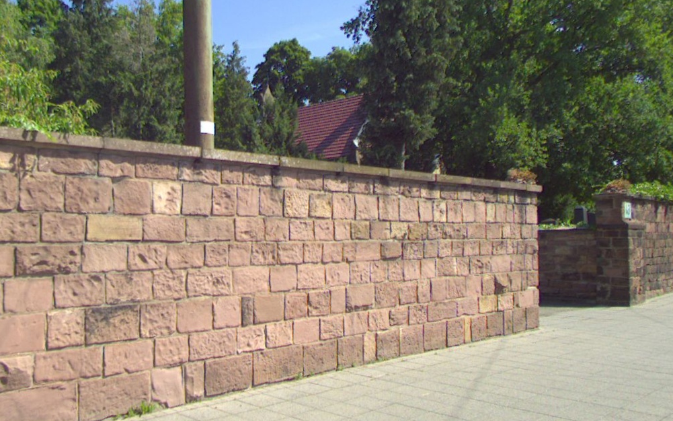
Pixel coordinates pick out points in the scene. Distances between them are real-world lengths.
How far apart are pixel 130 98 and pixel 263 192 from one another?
20.0 meters

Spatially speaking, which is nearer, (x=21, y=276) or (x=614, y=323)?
(x=21, y=276)

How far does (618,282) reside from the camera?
13.9 m

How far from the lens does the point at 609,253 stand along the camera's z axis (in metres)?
14.1

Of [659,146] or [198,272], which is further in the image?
[659,146]

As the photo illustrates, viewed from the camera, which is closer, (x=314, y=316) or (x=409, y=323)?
(x=314, y=316)

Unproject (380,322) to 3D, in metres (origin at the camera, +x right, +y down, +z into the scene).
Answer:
(0.43, 1.11, 7.07)

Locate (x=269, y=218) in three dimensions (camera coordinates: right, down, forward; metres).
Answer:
(-0.59, 0.07, 5.86)

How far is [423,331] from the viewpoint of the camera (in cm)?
767

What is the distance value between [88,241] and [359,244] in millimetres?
3096

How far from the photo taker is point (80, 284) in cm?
434

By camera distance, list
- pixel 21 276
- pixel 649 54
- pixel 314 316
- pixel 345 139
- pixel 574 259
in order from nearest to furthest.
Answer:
1. pixel 21 276
2. pixel 314 316
3. pixel 574 259
4. pixel 649 54
5. pixel 345 139

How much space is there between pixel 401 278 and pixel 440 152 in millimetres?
30701

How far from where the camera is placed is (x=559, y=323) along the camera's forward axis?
423 inches

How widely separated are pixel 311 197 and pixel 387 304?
1569 millimetres

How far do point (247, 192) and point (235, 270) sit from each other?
2.12ft

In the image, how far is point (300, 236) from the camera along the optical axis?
6.16m

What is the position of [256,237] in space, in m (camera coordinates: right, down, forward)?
(-0.69, 0.23, 5.71)

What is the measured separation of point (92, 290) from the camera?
4401 mm

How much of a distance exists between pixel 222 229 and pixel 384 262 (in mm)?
2296

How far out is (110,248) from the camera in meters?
4.54

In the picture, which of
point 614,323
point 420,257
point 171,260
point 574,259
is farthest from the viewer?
point 574,259

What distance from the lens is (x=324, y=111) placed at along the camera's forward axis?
53496mm
